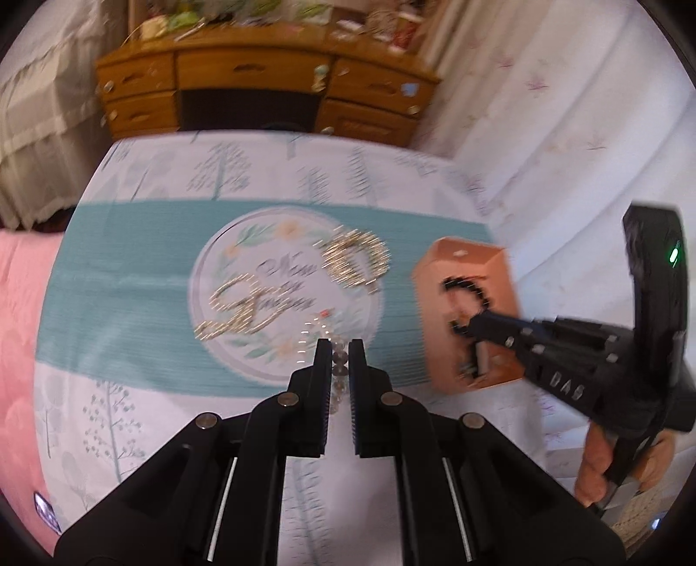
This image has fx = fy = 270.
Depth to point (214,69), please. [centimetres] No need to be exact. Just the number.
57
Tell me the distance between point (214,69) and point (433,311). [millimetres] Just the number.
872
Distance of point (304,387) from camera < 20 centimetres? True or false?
true
